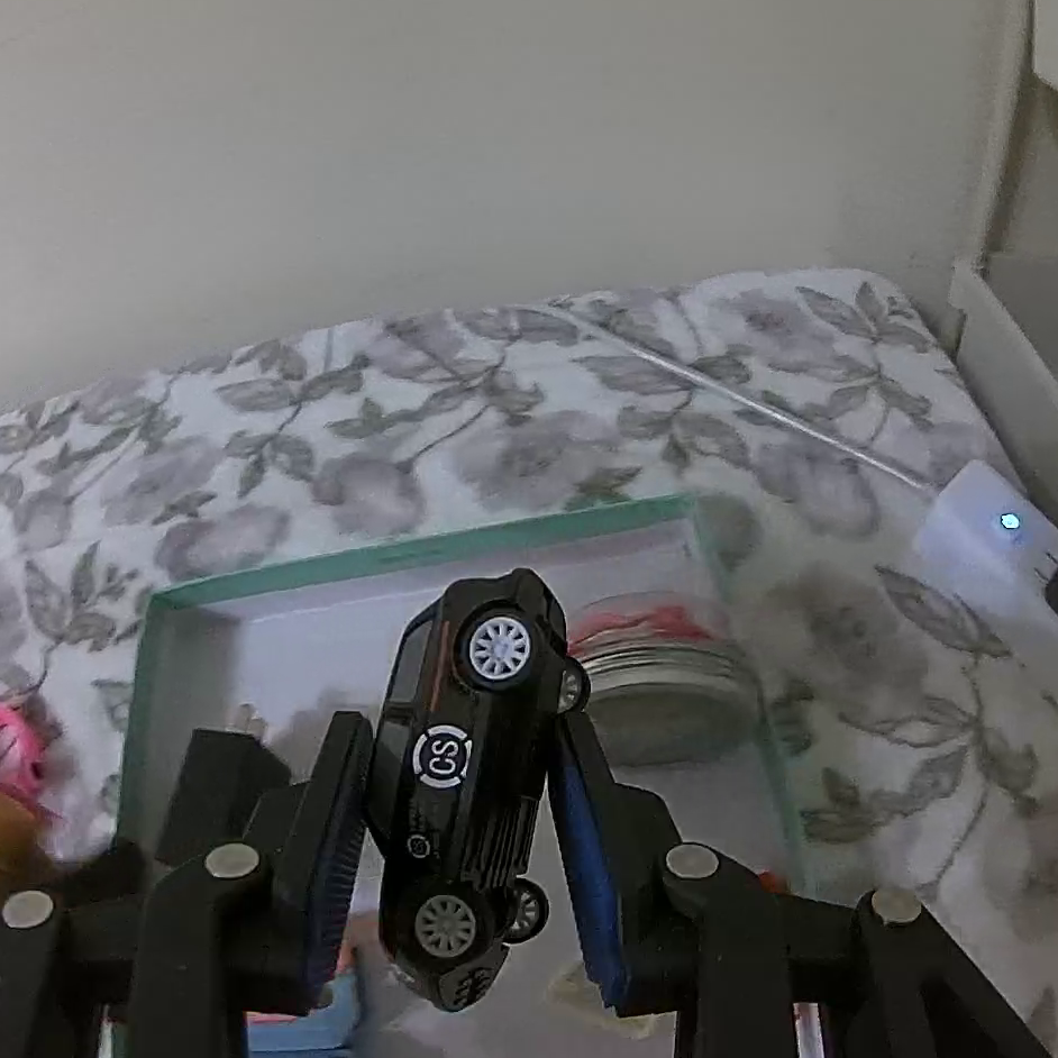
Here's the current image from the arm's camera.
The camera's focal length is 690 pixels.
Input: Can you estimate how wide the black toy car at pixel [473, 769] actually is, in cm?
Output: 2.7
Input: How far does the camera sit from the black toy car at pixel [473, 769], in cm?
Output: 9.7
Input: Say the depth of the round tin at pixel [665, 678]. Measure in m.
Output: 0.178
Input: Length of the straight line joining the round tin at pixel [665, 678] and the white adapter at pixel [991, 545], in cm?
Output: 16.9
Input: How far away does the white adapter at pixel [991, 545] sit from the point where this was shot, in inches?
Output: 8.6
